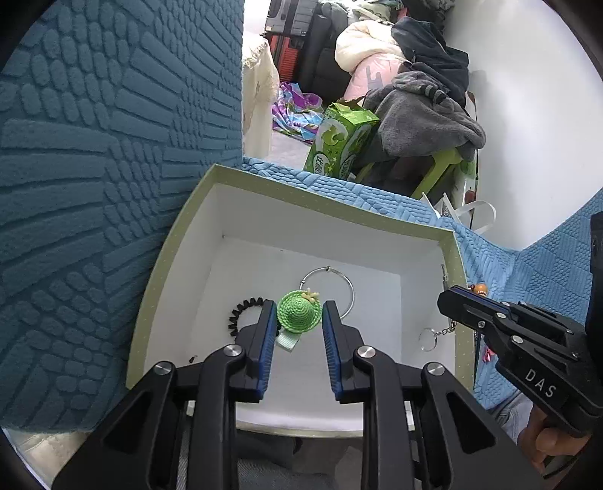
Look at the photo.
When you look at this photo, can you tell me which of the two, the white box at (233, 211) or the surface at (308, 79), is positioned farther away from the camera that took it?
(A) the surface at (308, 79)
(B) the white box at (233, 211)
(A) the surface at (308, 79)
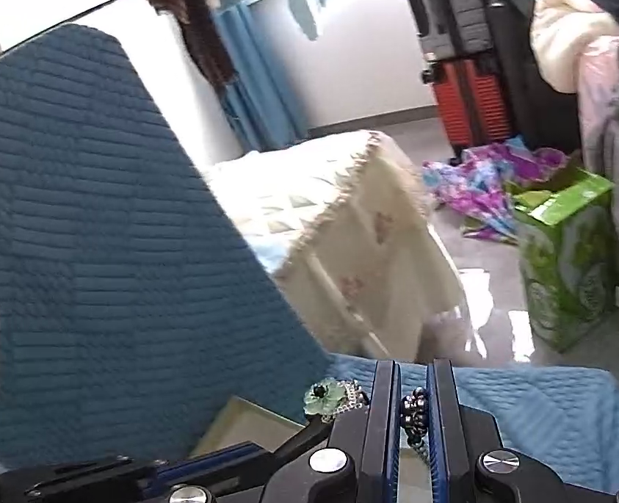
When you look at this photo, can you tell me which of the two, the surface at (482, 189) or the surface at (219, 130), is positioned farther away from the camera that took it?
(A) the surface at (482, 189)
(B) the surface at (219, 130)
(B) the surface at (219, 130)
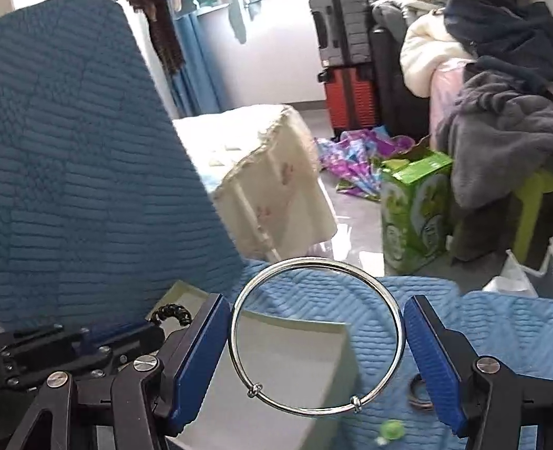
When you look at this photo, can you tell me which of the two, the grey blanket at (511, 133) or the red suitcase at (350, 99), is positioned farther away from the camera that took it?
(A) the red suitcase
(B) the grey blanket
(A) the red suitcase
